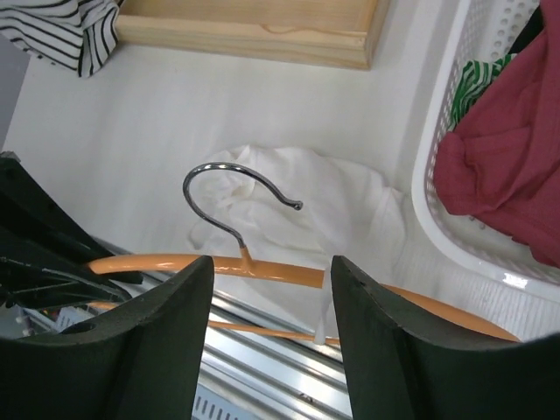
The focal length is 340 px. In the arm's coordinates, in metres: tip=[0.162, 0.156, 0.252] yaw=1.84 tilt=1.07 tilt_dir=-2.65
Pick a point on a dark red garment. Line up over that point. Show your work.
Dark red garment: pixel (496, 171)
Going straight down, the gripper lands at: (307, 261)
Offset right in the picture ≈ 0.132 m
Offset up in the picture ≈ 0.081 m
Picture right, in the arm's axes = (cos(yaw), sin(yaw)) = (cos(1.84), sin(1.84)) = (-0.266, 0.964)
Picture up, in the arm's axes = (-sin(yaw), cos(yaw)) = (-0.964, -0.266)
Move = offset right · picture right + offset up · picture up = 0.132 · (-0.266, 0.964) + 0.081 · (-0.964, -0.266) = (-0.113, 0.106) m
Goal = tip + move = (0.162, 0.156) + (-0.113, 0.106) = (0.049, 0.262) m
Length of the move = √((-0.113)² + 0.106²) = 0.155 m
Already lined up (within 0.02 m)? 0.155 ≥ 0.02, so no
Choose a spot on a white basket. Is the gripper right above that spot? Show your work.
White basket: pixel (486, 25)
Going straight down, the gripper lands at: (307, 261)
Offset right in the picture ≈ 0.144 m
Offset up in the picture ≈ 0.243 m
Picture right, in the arm's axes = (cos(yaw), sin(yaw)) = (cos(1.84), sin(1.84)) = (-0.266, 0.964)
Picture up, in the arm's axes = (-sin(yaw), cos(yaw)) = (-0.964, -0.266)
Move = offset right · picture right + offset up · picture up = 0.144 · (-0.266, 0.964) + 0.243 · (-0.964, -0.266) = (-0.273, 0.074) m
Goal = tip + move = (0.162, 0.156) + (-0.273, 0.074) = (-0.111, 0.230) m
Length of the move = √((-0.273)² + 0.074²) = 0.283 m
Lined up (within 0.02 m)? 0.283 ≥ 0.02, so no
